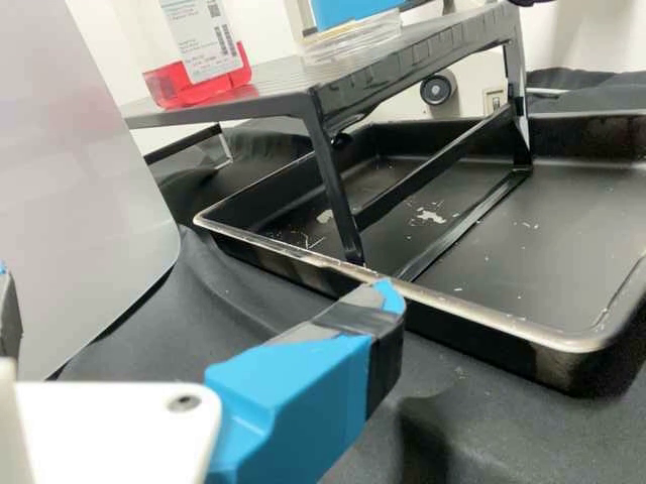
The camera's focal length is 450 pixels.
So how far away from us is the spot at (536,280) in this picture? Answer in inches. roughly 11 in
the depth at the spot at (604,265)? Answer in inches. roughly 11 in
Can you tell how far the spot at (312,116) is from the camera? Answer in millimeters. roughly 245 mm
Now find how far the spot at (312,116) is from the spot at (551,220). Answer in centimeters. roughly 21 cm
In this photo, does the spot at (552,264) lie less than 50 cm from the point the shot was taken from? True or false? true
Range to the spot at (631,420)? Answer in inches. roughly 7 in
